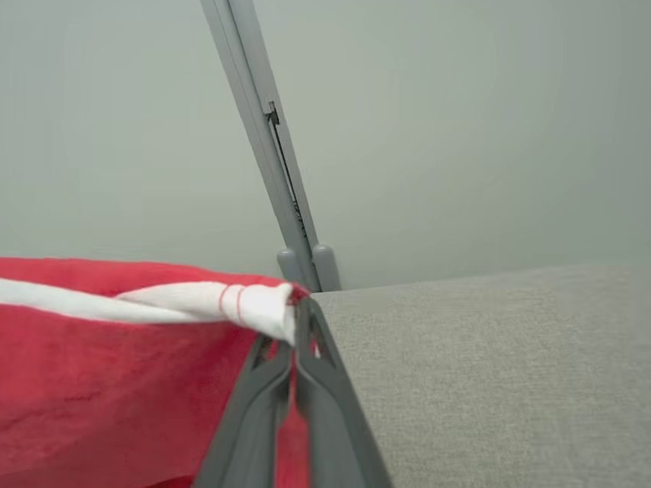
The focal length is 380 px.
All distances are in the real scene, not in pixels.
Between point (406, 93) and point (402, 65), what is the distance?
0.124 feet

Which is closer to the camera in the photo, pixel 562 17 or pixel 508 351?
pixel 508 351

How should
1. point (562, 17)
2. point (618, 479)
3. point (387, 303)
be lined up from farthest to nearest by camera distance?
point (562, 17), point (387, 303), point (618, 479)

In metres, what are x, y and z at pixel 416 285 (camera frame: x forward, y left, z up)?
(0.372, -0.086, -0.040)

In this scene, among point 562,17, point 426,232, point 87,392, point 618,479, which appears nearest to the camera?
point 87,392

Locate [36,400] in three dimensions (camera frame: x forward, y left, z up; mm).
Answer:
(117, 98, -54)

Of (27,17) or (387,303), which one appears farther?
(27,17)

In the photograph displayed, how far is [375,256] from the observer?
27.51 inches

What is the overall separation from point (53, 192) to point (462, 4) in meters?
0.750

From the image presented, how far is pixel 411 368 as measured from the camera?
0.282 m

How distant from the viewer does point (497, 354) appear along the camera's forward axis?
0.280 metres

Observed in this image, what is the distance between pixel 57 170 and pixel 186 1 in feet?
1.308

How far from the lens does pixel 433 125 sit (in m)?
0.560

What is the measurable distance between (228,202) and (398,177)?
0.968 ft

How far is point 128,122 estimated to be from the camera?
594 mm

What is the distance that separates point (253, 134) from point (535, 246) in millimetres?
494

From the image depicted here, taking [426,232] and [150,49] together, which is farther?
[426,232]

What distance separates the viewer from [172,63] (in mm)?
541

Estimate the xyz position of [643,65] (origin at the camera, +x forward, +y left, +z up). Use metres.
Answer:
(0.494, -0.396, 0.222)

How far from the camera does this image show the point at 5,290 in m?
0.111

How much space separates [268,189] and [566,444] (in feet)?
1.732

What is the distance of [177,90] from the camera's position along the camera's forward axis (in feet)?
1.843

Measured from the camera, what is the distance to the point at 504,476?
0.683ft
